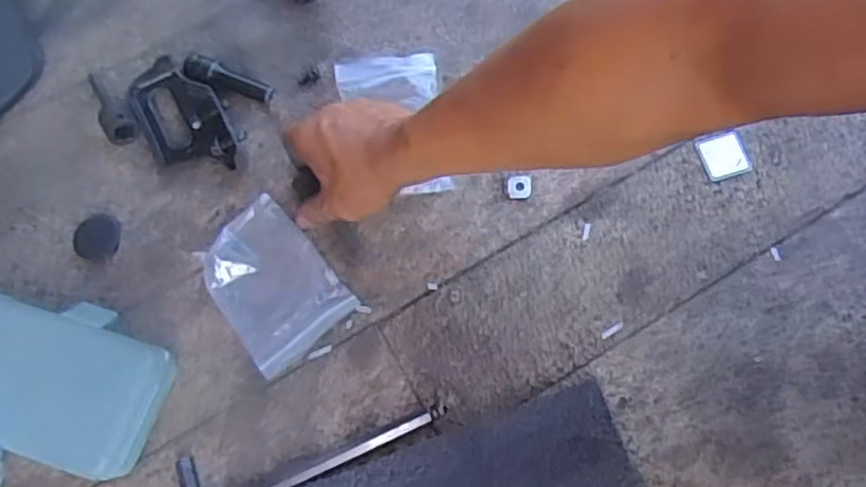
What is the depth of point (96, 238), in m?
0.546
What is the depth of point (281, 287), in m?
0.528
